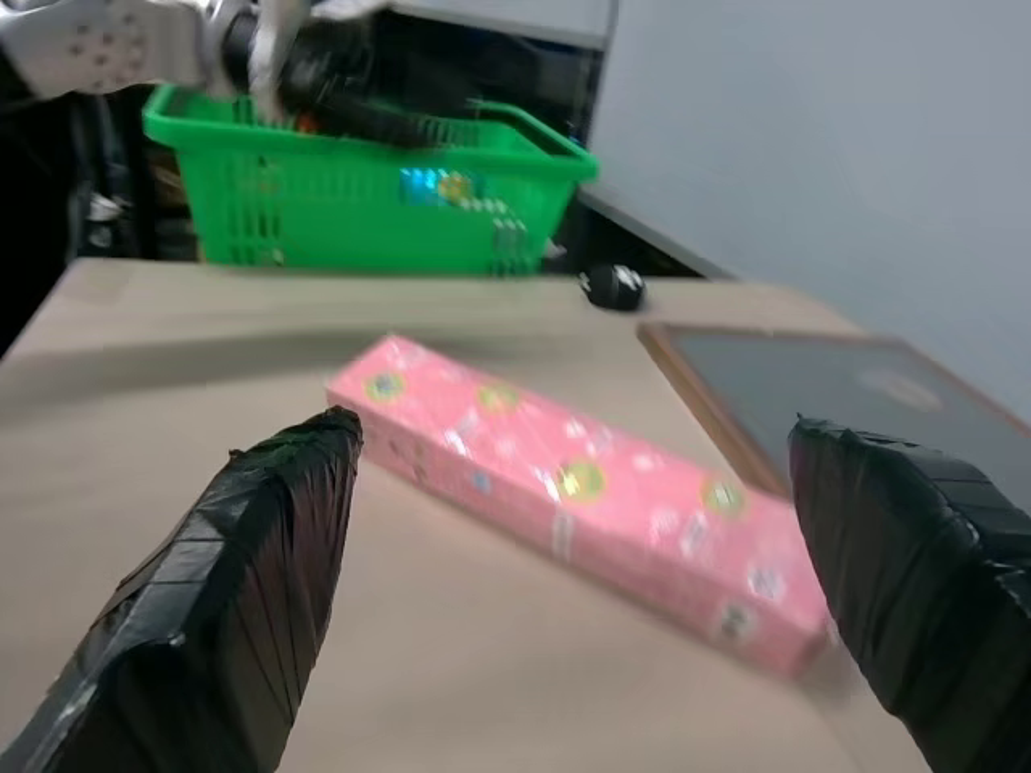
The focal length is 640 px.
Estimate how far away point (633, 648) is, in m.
0.278
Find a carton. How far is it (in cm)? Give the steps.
Pixel: (582, 501)
Edge pixels: (554, 557), (621, 433)
Apparent size = sqrt((621 - 554)**2 + (557 - 433)**2) = 141 px
Actual size ~ 7.0 cm
Distance from the camera = focal length * actual size / apparent size = 640 * 7.0 / 141 = 31.8 cm
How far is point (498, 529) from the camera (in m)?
0.333
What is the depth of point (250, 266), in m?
0.586
